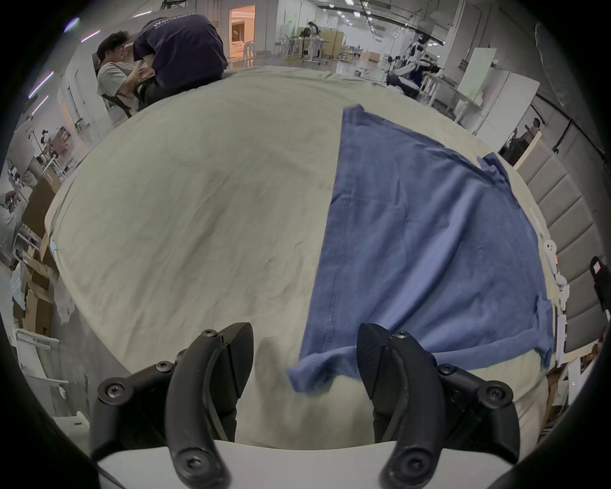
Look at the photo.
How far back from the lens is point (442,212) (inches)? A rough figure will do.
Around 8in.
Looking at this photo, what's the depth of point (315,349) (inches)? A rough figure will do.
Around 5in.
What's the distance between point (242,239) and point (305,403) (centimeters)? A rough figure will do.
Around 15cm.
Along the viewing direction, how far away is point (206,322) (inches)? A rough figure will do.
Around 5in.
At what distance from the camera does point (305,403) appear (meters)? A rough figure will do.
Around 0.10m.
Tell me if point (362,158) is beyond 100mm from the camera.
Yes.
